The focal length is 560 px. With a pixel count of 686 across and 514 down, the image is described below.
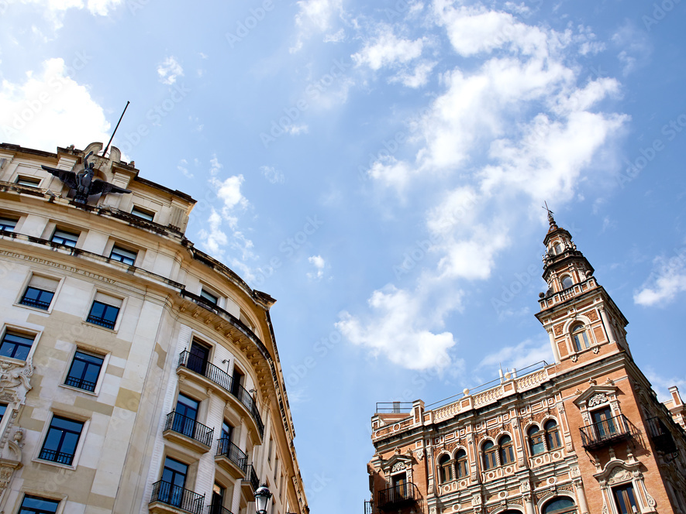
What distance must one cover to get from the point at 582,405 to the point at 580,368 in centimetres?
234

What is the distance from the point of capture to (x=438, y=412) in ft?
131

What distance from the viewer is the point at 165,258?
3247 cm

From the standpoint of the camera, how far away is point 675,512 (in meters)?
27.6

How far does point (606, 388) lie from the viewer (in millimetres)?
32725

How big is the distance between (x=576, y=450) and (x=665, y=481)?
4.68 metres

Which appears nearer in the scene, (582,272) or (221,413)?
(221,413)

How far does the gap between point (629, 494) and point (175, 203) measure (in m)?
31.1

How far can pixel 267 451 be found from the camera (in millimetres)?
36434

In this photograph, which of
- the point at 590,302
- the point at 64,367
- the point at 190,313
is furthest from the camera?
the point at 590,302

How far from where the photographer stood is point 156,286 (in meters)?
30.4

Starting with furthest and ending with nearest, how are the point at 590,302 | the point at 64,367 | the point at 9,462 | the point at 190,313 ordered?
the point at 590,302 → the point at 190,313 → the point at 64,367 → the point at 9,462

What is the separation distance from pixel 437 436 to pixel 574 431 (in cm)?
941

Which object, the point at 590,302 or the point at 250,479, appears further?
the point at 590,302

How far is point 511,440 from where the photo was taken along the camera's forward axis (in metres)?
35.1

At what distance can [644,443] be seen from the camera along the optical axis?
97.8ft

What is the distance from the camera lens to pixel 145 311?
29.5 metres

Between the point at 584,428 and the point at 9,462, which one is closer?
the point at 9,462

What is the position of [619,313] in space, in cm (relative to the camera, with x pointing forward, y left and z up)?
(3868, -1918, -390)

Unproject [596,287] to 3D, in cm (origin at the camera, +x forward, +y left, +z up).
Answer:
(3736, -1696, -205)

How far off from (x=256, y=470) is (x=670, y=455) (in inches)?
932

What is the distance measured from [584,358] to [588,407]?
3.48m

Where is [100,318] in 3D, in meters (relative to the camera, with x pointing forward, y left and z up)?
(28.25, 12.14, -3.09)
